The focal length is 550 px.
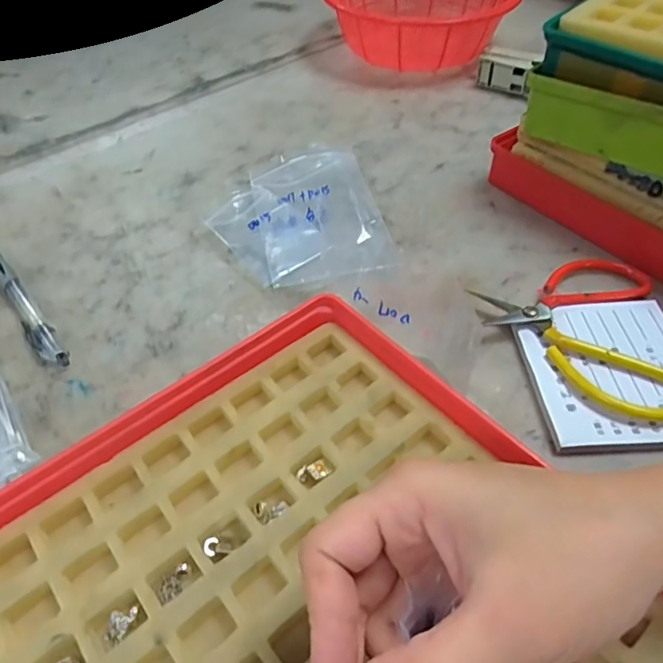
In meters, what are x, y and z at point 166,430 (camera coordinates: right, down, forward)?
(-0.081, 0.048, 0.271)

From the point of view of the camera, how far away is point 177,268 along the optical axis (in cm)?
38.2

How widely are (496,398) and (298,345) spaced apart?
0.374 feet

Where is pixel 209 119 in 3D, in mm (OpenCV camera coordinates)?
(-118, -205, 521)

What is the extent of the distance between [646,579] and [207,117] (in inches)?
19.81

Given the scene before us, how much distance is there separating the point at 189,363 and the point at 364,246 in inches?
5.91

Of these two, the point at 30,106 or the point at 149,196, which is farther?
the point at 30,106

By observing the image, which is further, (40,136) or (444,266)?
(40,136)

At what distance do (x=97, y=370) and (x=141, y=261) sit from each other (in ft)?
0.31

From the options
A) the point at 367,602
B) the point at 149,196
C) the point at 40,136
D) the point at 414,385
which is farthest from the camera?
the point at 40,136

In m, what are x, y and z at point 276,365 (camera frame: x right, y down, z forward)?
(-0.029, 0.018, 0.297)

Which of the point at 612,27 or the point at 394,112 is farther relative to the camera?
the point at 394,112

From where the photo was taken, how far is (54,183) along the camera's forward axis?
0.45 metres

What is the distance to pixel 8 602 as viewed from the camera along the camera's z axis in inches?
8.71

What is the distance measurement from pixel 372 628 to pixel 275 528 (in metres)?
0.07

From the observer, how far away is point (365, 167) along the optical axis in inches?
18.25

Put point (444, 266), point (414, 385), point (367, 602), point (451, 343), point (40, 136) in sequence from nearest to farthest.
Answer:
1. point (367, 602)
2. point (414, 385)
3. point (451, 343)
4. point (444, 266)
5. point (40, 136)

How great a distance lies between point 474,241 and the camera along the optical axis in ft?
1.30

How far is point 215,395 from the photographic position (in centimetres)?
28.3

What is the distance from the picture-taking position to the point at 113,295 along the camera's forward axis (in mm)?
364

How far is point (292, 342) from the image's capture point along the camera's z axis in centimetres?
30.7

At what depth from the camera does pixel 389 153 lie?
1.564 ft

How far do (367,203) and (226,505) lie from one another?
25.5cm
